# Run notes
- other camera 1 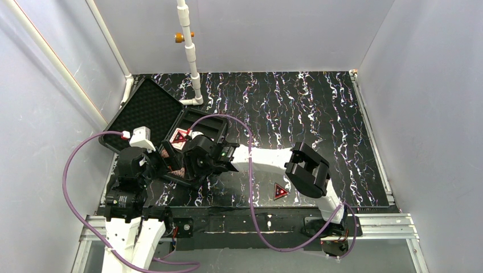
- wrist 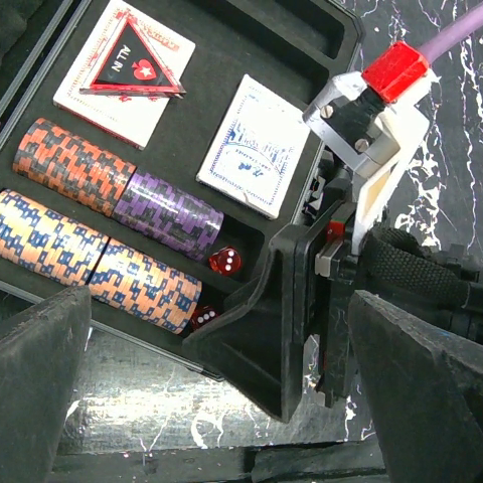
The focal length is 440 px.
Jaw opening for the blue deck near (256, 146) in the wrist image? 6.6 cm or so.
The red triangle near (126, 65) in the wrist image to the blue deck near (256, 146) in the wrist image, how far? Best guess: 10.6 cm.
